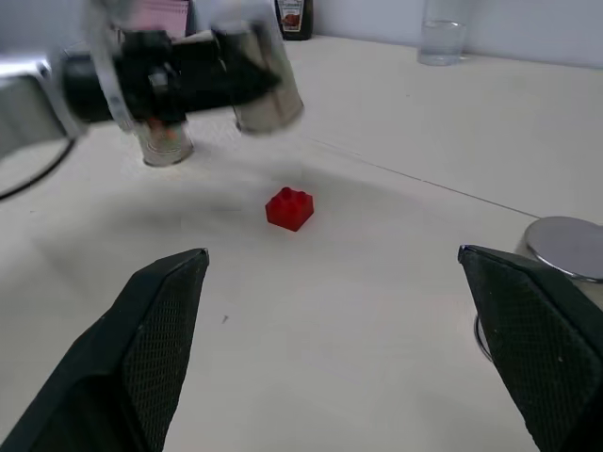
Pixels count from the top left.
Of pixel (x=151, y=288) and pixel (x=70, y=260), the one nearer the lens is pixel (x=151, y=288).
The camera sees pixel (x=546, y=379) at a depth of 6.7 centimetres.
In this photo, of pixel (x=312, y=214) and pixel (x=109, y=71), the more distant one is pixel (x=312, y=214).
